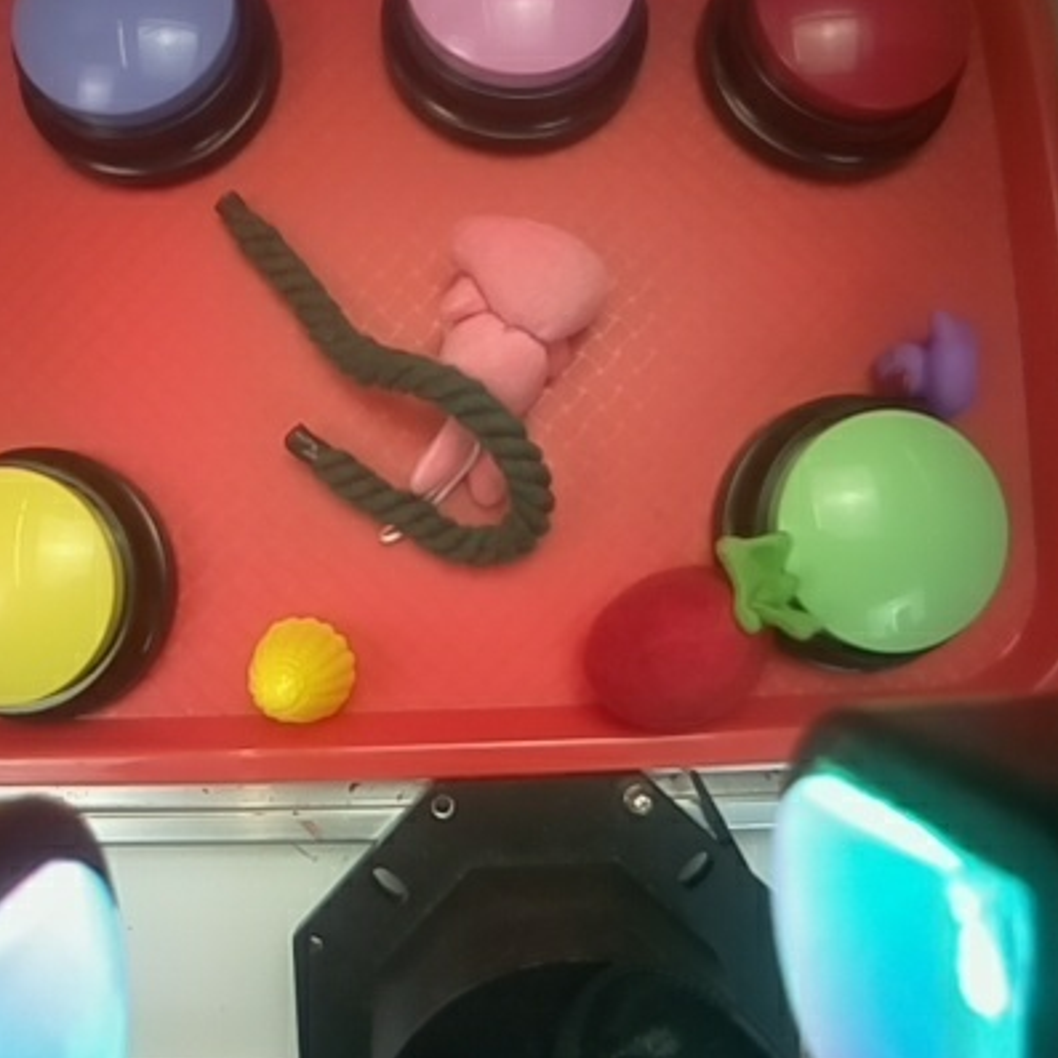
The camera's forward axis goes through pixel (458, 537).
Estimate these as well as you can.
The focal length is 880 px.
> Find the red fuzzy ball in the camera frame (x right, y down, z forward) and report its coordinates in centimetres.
(6.6, 3.2, 26.3)
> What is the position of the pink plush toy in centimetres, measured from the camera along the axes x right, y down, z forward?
(1.9, -7.1, 26.0)
